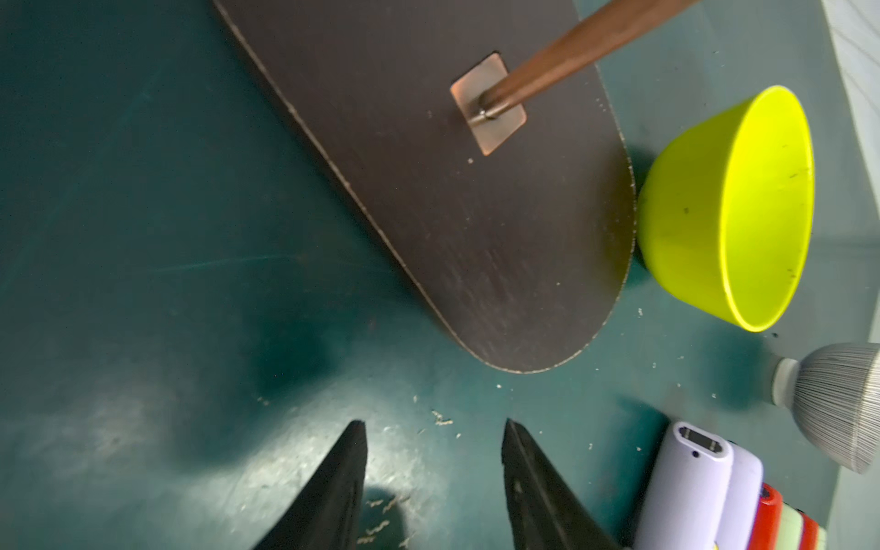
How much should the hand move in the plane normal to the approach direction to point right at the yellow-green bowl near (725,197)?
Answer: You'd move 12.5 centimetres to the right and 5.3 centimetres up.
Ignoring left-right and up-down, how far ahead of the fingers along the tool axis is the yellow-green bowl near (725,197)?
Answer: It's 6.8 centimetres.
